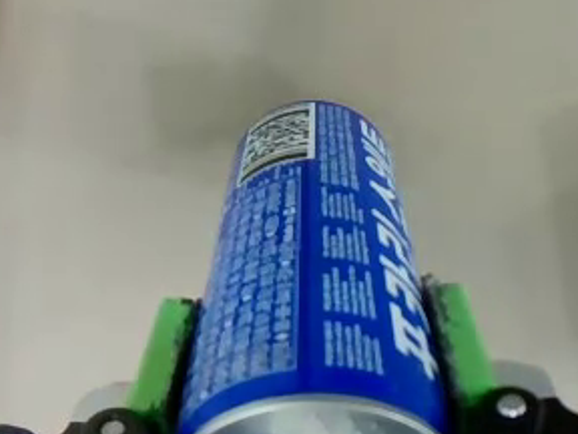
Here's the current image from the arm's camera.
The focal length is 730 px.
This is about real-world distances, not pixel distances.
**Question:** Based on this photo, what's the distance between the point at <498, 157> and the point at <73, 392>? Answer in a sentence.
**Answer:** As the crow flies, the point at <498, 157> to the point at <73, 392> is 20.4 cm.

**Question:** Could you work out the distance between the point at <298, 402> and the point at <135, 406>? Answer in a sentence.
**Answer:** The point at <135, 406> lies at a distance from the point at <298, 402> of about 3.4 cm.

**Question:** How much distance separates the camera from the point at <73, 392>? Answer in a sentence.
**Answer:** From the viewpoint of this photo, the point at <73, 392> is 30.6 cm away.

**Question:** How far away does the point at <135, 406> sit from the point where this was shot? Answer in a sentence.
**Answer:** The image puts the point at <135, 406> at a depth of 12.7 cm.

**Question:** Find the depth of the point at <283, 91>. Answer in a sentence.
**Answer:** The camera sees the point at <283, 91> at a depth of 23.2 cm.

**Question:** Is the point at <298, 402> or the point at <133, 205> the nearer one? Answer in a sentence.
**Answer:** Of the point at <298, 402> and the point at <133, 205>, nearest the camera position is the point at <298, 402>.

